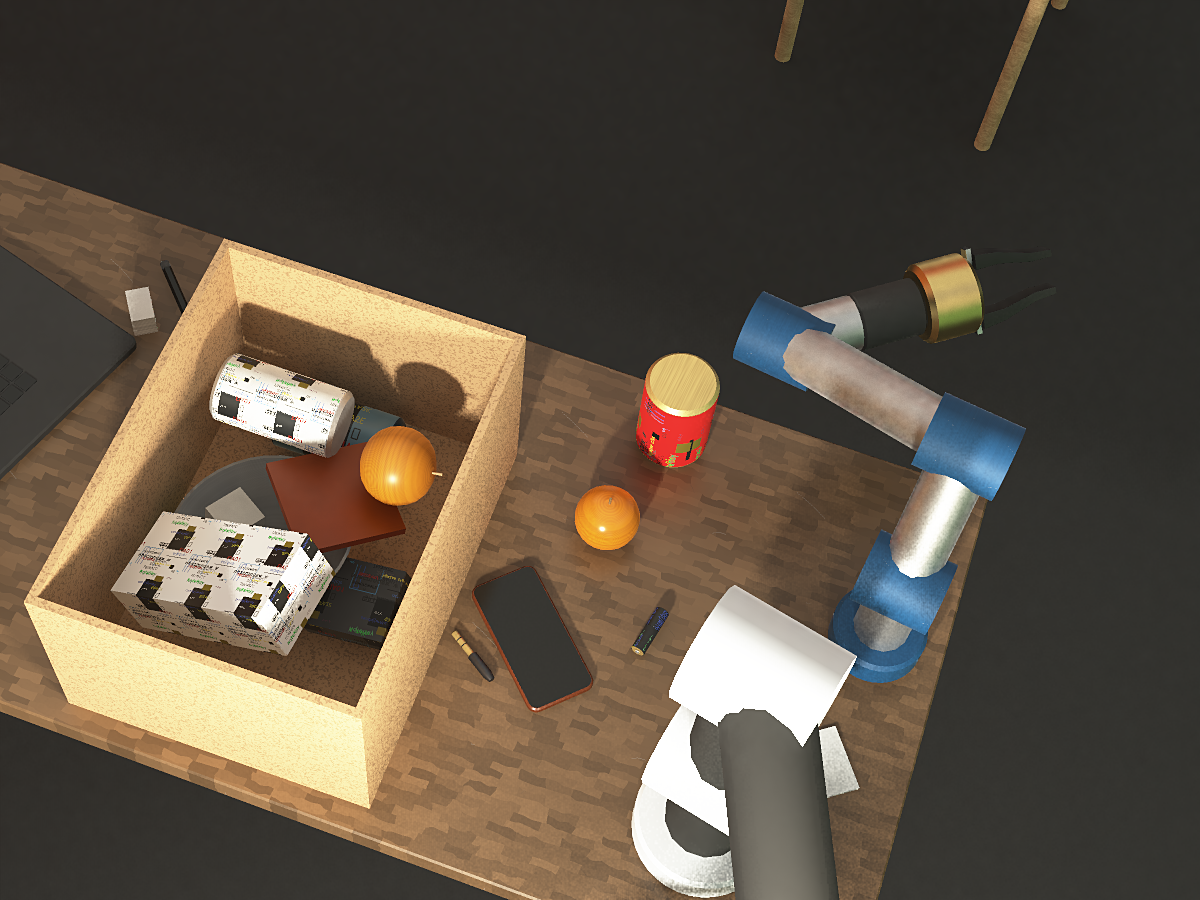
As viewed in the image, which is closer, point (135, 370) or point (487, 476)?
point (487, 476)

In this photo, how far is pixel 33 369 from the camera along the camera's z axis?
189.2 cm

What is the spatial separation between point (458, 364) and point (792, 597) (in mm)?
404

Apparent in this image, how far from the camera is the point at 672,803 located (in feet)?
5.358

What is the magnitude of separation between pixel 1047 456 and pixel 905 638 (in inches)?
46.81

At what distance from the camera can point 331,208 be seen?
3.013 meters

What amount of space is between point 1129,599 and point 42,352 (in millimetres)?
1644

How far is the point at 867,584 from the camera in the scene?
1.686m

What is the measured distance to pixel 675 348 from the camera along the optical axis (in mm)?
2929

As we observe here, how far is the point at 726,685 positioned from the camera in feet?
4.543

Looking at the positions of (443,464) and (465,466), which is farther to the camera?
(443,464)

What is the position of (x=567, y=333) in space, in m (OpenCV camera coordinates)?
(-0.051, -0.184, 2.927)

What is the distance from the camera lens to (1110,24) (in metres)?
3.349

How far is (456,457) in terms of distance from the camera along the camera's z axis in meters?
1.889

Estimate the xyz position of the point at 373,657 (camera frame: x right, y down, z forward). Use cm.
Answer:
(-21.6, 19.8, 177.3)

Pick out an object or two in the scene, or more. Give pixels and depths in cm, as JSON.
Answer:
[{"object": "can", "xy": [677, 409], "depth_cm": 181.2}]

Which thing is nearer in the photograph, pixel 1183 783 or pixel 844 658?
pixel 844 658

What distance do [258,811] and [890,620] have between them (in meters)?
1.118
